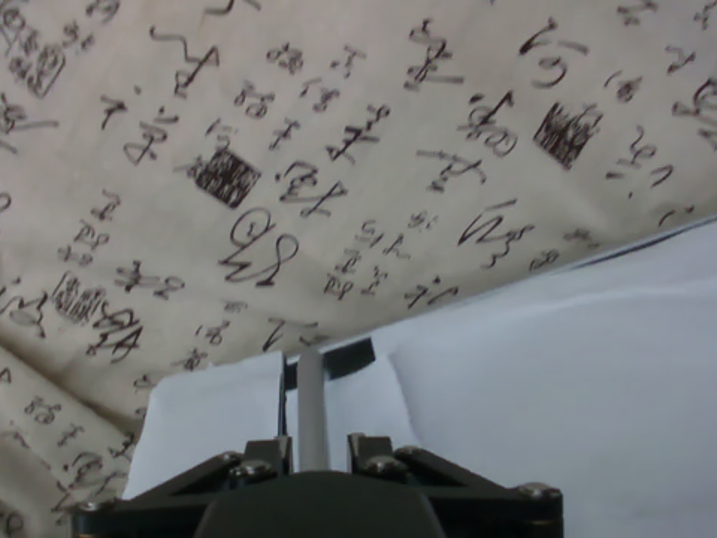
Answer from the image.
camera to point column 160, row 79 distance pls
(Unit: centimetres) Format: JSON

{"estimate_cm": 36.7}

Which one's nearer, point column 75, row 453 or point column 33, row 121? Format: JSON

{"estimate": "point column 33, row 121"}

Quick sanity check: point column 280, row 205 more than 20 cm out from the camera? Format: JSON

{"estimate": true}

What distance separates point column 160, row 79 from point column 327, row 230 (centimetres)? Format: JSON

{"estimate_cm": 13.2}

